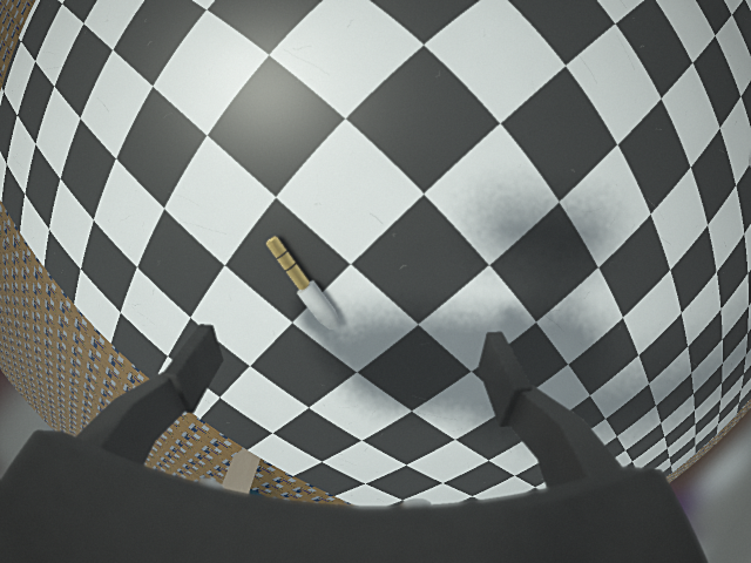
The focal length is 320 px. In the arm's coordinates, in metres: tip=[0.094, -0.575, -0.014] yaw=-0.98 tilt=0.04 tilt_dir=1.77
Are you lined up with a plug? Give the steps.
Plug: at (305, 286)
Going straight down, the gripper lands at: (358, 285)
Gap right in the picture: about -0.026 m
Gap up in the picture: about 0.002 m
Picture right, in the arm's axes = (cos(yaw), sin(yaw)) = (cos(-0.98), sin(-0.98)) = (0.557, -0.830)
Picture up, in the arm's axes = (-sin(yaw), cos(yaw)) = (0.830, 0.557)
Move = gap right * picture right + gap up * picture up = -0.026 * (0.557, -0.830) + 0.002 * (0.830, 0.557) = (-0.013, 0.023) m
Goal = tip + move = (0.094, -0.575) + (-0.013, 0.023) = (0.081, -0.552) m
Length of the move = sqrt((-0.013)^2 + 0.023^2) = 0.026 m
Lined up (within 0.02 m)? 0.026 >= 0.02, so no
